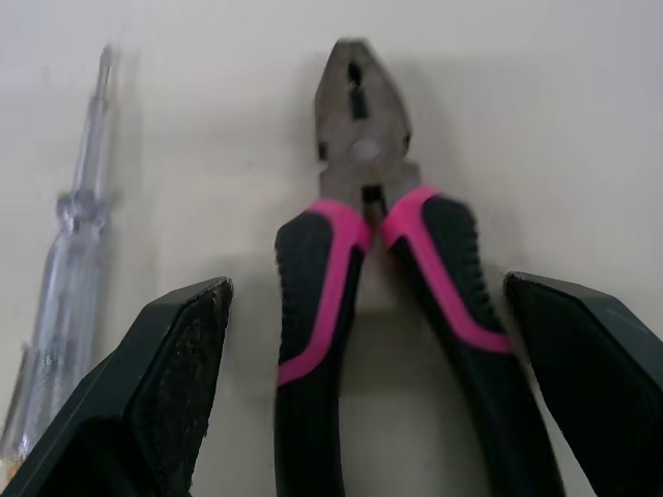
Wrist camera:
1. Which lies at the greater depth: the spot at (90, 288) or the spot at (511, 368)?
The spot at (90, 288)
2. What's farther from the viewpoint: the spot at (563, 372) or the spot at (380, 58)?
The spot at (380, 58)
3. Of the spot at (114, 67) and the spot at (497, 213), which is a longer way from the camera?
The spot at (114, 67)
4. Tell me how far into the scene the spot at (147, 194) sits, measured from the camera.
0.116 metres
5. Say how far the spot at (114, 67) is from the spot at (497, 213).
0.130 metres
